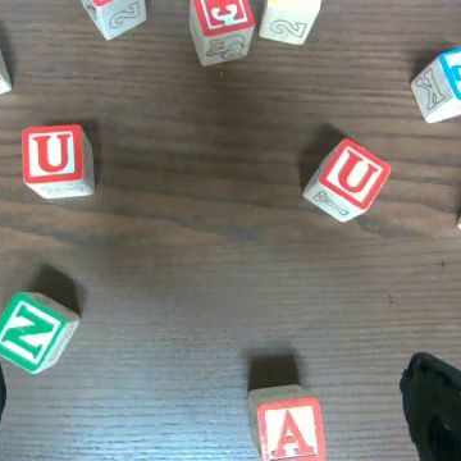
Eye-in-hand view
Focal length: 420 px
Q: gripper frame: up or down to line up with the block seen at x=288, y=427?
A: Move the gripper down.
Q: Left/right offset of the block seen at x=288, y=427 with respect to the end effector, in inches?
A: Best guess: 1.7 inches to the right.
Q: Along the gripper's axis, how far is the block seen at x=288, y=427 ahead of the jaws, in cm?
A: The block seen at x=288, y=427 is 6.4 centimetres ahead.
